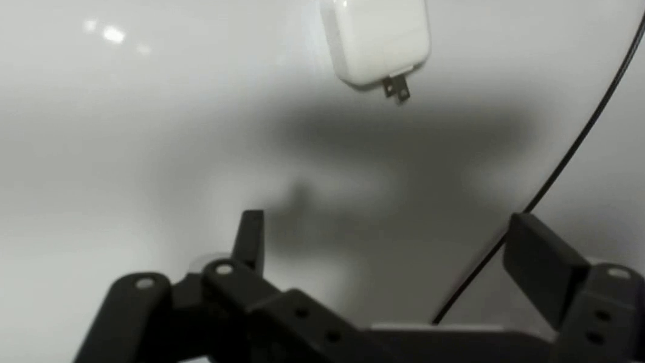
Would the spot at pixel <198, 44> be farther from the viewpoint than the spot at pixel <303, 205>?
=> no
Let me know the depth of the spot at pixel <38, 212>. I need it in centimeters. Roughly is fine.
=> From where the picture was taken, the spot at pixel <38, 212> is about 21 cm away.
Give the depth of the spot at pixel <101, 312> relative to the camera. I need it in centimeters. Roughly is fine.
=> From the viewpoint of this photo, the spot at pixel <101, 312> is 10 cm away.
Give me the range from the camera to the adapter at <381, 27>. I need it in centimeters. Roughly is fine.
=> Seen from the camera, the adapter at <381, 27> lies at a depth of 21 cm.
